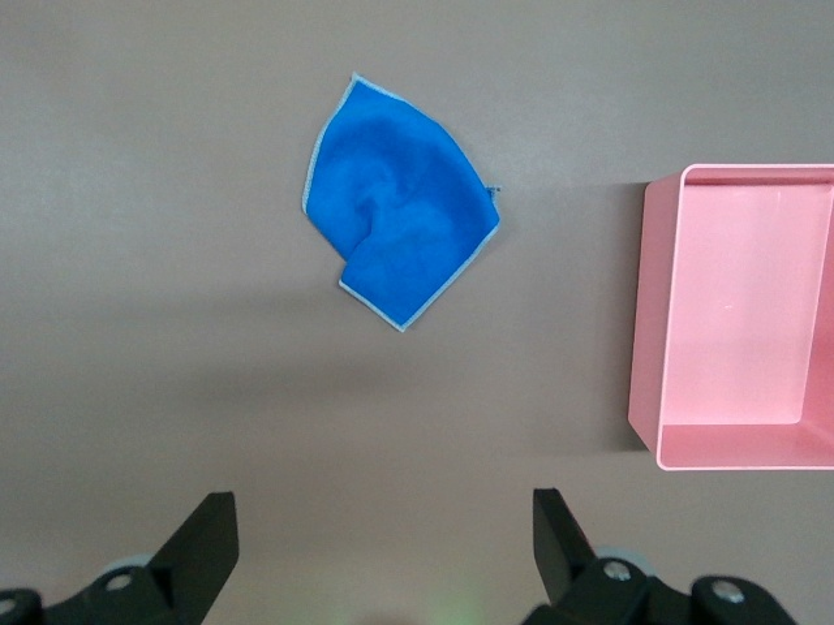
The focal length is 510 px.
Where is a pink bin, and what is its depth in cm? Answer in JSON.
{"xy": [734, 363], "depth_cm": 62.1}
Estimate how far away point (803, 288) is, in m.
0.602
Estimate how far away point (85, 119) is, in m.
0.575
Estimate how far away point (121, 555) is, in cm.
68.1
